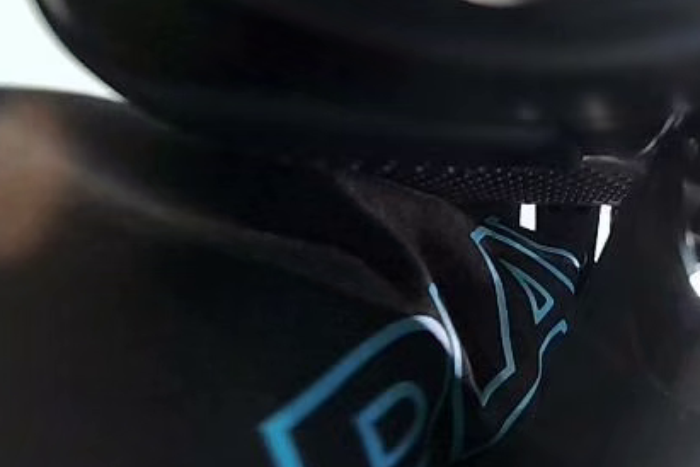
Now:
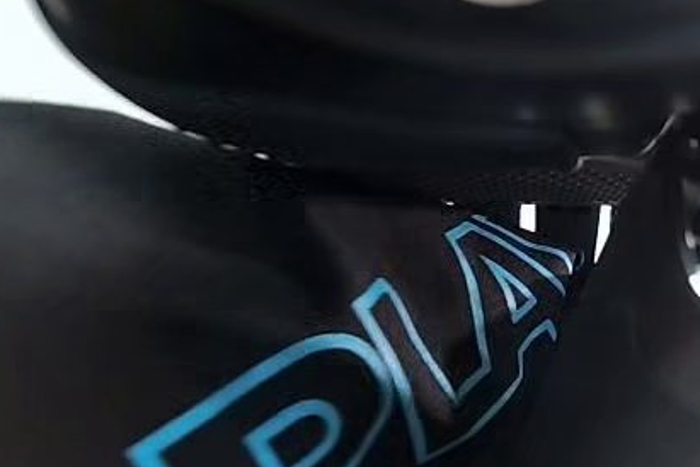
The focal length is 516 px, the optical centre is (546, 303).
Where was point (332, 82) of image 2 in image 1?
on the gripper
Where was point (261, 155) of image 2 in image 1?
moved
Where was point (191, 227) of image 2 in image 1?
moved
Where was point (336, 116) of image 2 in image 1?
on the gripper
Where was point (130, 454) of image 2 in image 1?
moved
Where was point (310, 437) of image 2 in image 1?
on the gripper
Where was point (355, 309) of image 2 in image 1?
moved
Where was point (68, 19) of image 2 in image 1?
on the gripper
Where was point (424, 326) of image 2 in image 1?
moved
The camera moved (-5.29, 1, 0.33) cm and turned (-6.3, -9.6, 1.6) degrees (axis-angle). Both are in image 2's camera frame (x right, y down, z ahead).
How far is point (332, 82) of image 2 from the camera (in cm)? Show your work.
Match in image 1: it moves with the camera, so can't triangulate
Estimated depth ≈ 5.7 cm
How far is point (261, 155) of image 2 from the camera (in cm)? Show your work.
Match in image 1: it moved, so can't triangulate
Estimated depth ≈ 7.3 cm
